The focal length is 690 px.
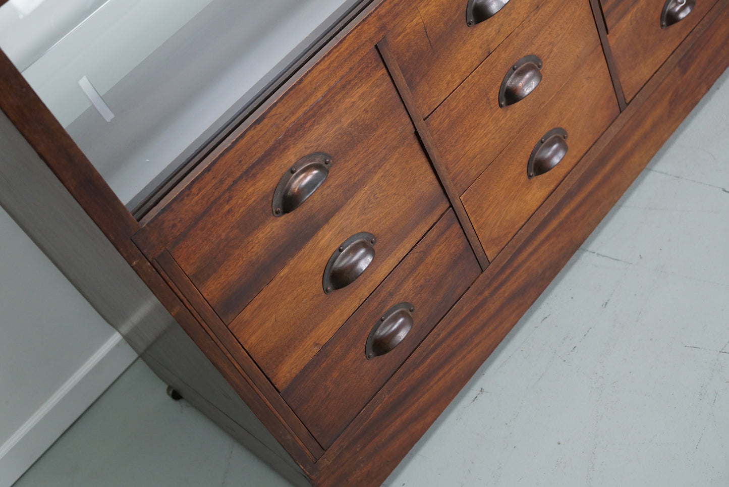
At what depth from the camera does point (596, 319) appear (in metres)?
1.49

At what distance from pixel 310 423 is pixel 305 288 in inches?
9.8

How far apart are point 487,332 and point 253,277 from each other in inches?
24.1

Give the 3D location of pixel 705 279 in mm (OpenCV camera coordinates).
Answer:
(722, 77, 1472)

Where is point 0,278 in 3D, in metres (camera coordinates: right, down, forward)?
(-0.82, 0.08, 1.56)

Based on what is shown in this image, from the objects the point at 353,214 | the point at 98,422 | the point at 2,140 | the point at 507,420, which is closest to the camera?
the point at 2,140

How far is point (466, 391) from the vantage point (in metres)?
1.48

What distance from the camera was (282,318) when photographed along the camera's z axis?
108cm

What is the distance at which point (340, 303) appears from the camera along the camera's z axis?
1.16 m

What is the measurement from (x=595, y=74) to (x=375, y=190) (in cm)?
61

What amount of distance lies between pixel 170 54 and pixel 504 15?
23.8 inches

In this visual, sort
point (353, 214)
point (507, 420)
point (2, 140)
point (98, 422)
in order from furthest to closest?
point (98, 422)
point (507, 420)
point (353, 214)
point (2, 140)

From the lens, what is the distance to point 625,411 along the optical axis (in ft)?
4.39

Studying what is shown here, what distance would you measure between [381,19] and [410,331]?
0.57 meters

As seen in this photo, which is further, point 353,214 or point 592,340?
point 592,340

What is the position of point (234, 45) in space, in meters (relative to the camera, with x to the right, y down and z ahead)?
(-0.19, -0.28, 1.00)

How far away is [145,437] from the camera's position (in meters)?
1.68

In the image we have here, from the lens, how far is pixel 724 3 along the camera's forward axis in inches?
66.1

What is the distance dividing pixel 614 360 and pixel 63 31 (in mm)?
1157

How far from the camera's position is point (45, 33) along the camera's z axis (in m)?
0.84

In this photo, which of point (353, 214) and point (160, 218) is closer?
point (160, 218)

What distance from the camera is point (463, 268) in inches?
53.3

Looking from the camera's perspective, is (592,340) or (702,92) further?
(702,92)
